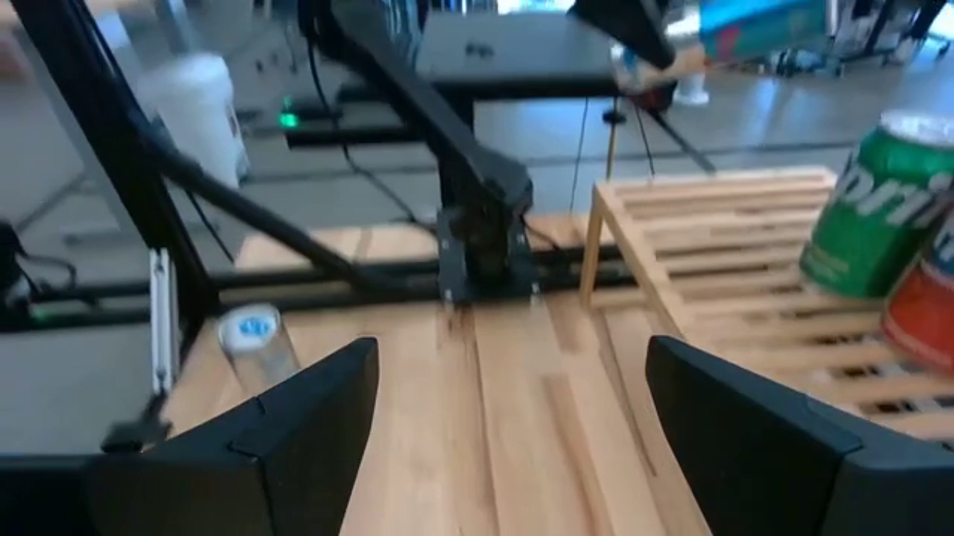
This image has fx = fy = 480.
Which way should the wrist camera pan, right or left, to push the silver can near (254, 335) out of the image soonest? Answer: right
Suppose a hand passes sideways just in front of the lens, blocking the silver can near (254, 335) earlier than the green can near (889, 201). From which side, right or left, did it enter? Answer: left
Suppose the picture is shown in a mirror. Does the red can near (918, 313) then appear on the left? Answer: yes
